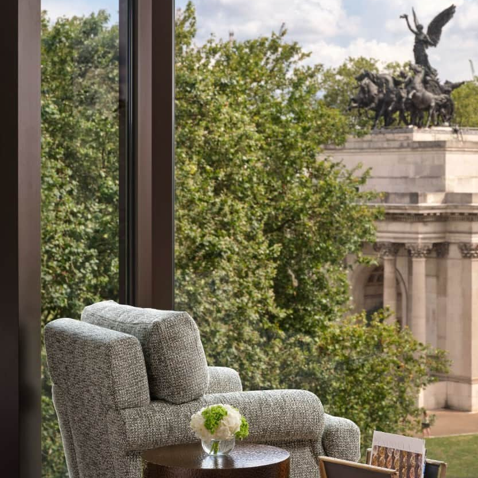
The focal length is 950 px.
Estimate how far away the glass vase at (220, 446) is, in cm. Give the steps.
Edges: (201, 445), (235, 444)
Physical span ≈ 11.0 cm
Apparent span = sqrt((235 - 201)^2 + (445 - 444)^2) = 34 px
Depth = focal length * physical span / apparent span = 950 * 11.0 / 34 = 307.4 cm
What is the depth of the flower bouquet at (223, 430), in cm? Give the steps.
Edges: (190, 427), (249, 427)
Physical span ≈ 18.5 cm
Apparent span = 249 - 190 = 59 px
Depth = focal length * physical span / apparent span = 950 * 18.5 / 59 = 297.9 cm
